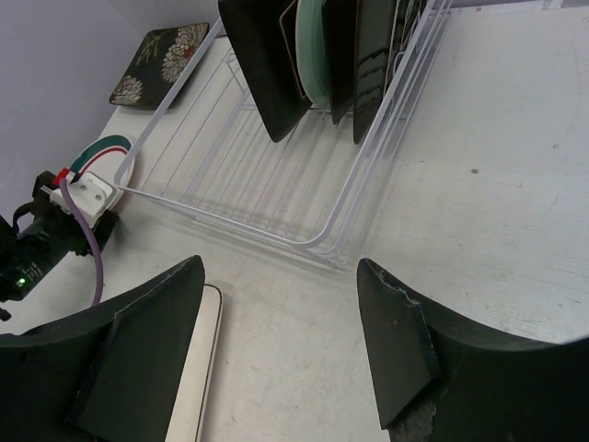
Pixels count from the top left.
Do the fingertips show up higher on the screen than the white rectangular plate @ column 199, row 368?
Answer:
yes
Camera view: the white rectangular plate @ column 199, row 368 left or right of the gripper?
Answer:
left
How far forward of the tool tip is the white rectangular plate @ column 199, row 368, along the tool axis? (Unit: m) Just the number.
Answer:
0.05
